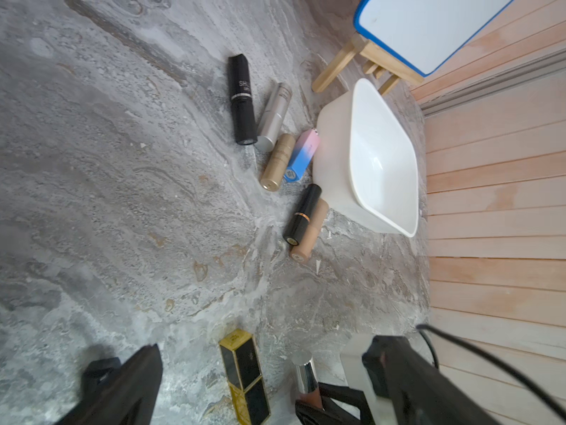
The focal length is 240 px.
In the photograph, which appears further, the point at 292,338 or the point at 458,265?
the point at 458,265

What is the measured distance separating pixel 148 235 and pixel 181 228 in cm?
2.4

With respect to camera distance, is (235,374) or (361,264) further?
(361,264)

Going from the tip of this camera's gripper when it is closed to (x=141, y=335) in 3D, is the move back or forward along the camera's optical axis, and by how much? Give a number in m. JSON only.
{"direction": "forward", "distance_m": 0.064}

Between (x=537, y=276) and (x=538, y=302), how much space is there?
5.4cm

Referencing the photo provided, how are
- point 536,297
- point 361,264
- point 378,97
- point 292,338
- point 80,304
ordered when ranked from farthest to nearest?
point 536,297
point 361,264
point 378,97
point 292,338
point 80,304

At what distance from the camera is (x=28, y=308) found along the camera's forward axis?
121 mm

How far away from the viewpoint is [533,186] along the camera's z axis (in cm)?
61.0

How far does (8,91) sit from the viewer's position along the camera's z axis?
0.123m

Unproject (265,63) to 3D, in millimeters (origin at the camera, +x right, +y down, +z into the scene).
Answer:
(-21, -159, 273)

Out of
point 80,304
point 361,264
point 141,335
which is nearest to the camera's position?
point 80,304

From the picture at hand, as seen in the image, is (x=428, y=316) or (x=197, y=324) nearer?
(x=197, y=324)

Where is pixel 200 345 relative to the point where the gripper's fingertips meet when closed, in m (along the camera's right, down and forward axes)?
(-0.063, 0.049, 0.094)

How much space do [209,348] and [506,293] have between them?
2.421 ft

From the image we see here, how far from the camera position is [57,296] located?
129 millimetres

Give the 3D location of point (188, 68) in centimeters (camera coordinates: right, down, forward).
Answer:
(-8.2, -11.5, 20.2)

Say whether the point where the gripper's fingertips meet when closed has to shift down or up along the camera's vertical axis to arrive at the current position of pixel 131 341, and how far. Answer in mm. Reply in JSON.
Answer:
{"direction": "down", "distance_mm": 29}

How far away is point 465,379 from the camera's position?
61.8 centimetres

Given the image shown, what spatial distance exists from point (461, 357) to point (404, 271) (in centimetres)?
31.7

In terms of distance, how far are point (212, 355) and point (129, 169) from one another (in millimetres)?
153

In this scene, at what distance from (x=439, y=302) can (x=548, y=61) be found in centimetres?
61.8

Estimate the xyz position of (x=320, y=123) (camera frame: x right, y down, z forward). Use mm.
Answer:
(49, -110, 319)

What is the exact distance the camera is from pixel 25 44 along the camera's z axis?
0.426ft

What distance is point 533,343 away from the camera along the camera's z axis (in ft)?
1.836

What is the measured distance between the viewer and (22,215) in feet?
0.402

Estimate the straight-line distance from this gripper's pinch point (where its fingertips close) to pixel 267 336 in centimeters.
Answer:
16.1

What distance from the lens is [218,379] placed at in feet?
0.646
